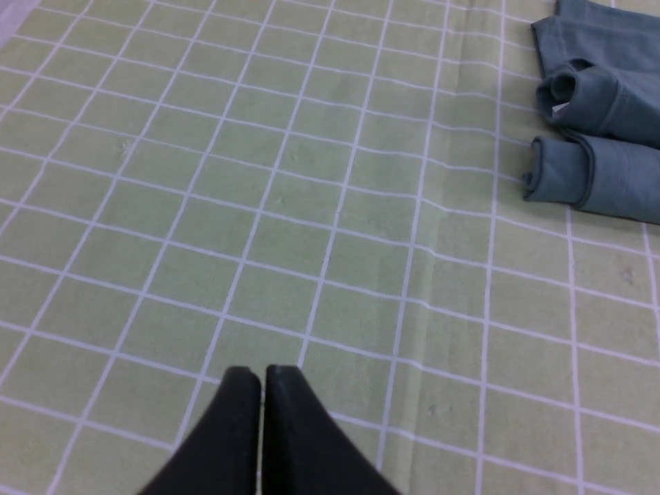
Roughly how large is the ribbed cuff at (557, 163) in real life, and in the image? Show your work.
Real size ≈ 3.9 cm
Edges: (554, 201), (559, 140)
Size in pixels = √((559 - 554)² + (201 - 140)²) = 61 px
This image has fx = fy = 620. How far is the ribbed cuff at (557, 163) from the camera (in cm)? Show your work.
Depth = focal length · real size / size in pixels = 620 · 3.9 / 61 = 39.6 cm
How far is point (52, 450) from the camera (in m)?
0.29
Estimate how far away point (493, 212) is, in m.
0.39
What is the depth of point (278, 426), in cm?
9.4
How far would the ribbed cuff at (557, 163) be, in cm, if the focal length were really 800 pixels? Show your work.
Depth = focal length · real size / size in pixels = 800 · 3.9 / 61 = 51.1 cm
